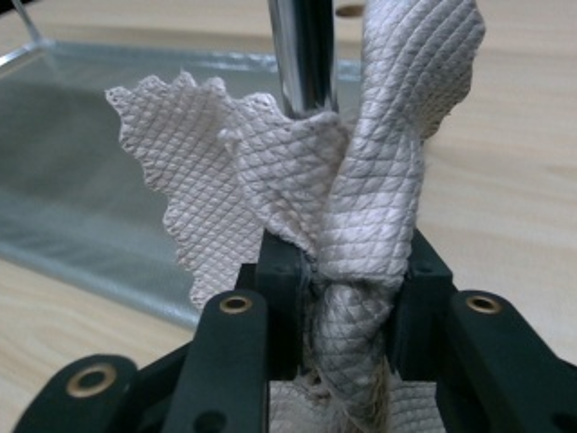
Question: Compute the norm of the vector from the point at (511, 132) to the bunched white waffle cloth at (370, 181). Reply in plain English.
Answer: The vector from the point at (511, 132) to the bunched white waffle cloth at (370, 181) has a length of 24.2 cm.

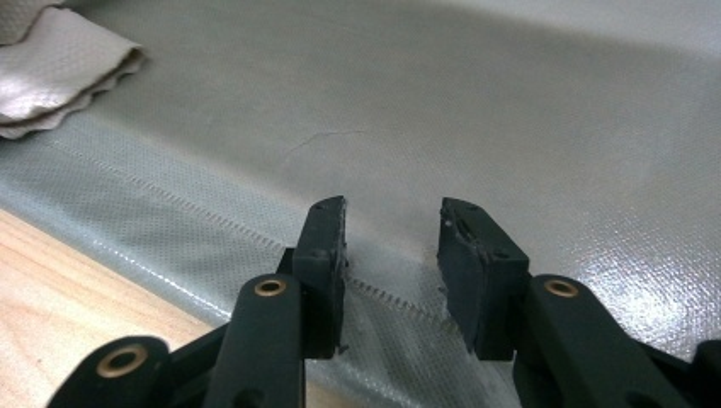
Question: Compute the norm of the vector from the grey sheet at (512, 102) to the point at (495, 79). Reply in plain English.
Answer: The vector from the grey sheet at (512, 102) to the point at (495, 79) has a length of 1.6 cm.

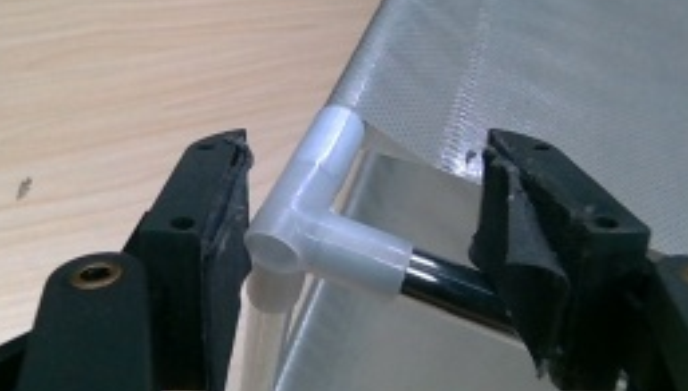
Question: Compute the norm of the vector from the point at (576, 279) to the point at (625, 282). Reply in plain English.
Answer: The vector from the point at (576, 279) to the point at (625, 282) has a length of 0.6 cm.

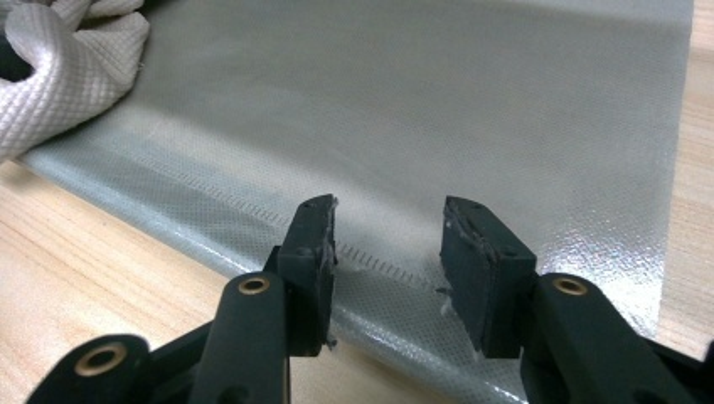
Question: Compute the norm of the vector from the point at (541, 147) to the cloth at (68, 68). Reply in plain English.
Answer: The vector from the point at (541, 147) to the cloth at (68, 68) has a length of 19.6 cm.

